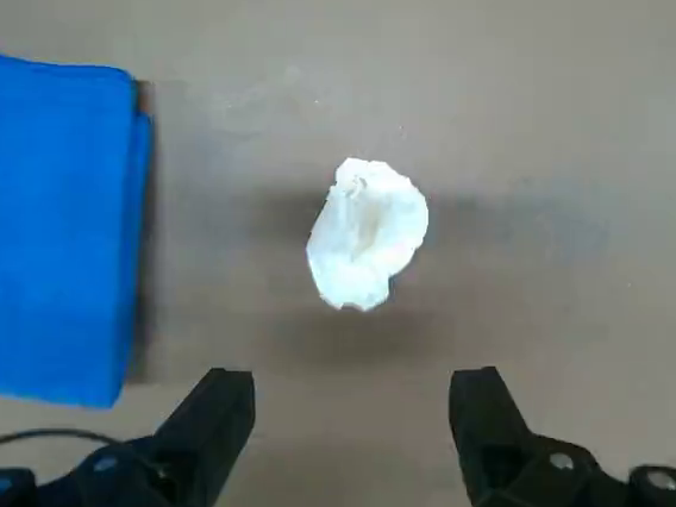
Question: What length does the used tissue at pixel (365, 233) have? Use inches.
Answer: I'd put the used tissue at pixel (365, 233) at 3.3 in.

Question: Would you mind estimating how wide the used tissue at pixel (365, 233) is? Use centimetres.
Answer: Around 5.9 cm, I'd say.

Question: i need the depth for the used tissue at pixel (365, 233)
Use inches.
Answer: The used tissue at pixel (365, 233) sits about 10.1 in away.

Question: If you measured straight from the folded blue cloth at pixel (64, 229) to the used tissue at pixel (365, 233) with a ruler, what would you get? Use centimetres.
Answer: The distance is about 15.8 cm.

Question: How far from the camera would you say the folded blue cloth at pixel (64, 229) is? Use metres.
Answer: I'd estimate 0.239 m.

